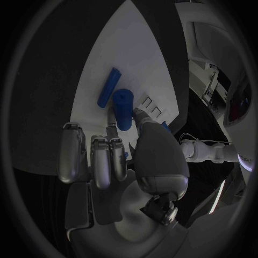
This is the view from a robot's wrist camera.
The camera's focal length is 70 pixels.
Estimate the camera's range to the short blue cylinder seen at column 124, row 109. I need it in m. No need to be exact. 0.11 m
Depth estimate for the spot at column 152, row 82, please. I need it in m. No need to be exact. 0.13 m
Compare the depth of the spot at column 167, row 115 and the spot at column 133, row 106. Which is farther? the spot at column 167, row 115
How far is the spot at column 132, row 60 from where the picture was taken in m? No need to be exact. 0.09 m
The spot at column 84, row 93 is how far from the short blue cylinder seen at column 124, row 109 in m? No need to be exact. 0.06 m
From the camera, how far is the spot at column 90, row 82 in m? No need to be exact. 0.09 m
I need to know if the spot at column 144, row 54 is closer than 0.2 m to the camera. yes
